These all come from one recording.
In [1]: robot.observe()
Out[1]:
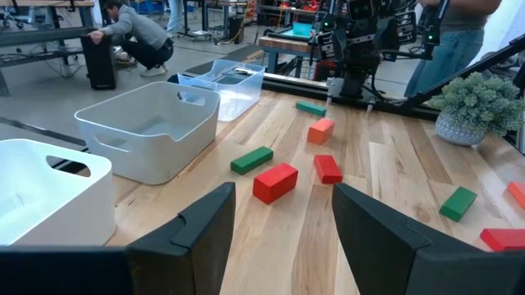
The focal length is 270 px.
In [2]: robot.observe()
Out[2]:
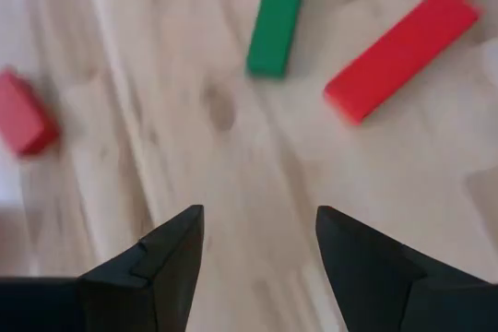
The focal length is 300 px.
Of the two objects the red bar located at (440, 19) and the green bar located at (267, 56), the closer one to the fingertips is the green bar.
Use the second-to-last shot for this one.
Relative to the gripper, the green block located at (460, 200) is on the right.
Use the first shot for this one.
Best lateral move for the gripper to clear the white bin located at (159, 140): right.
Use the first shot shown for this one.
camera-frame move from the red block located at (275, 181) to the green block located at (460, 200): 0.259 m right, 0.030 m down and 0.019 m forward
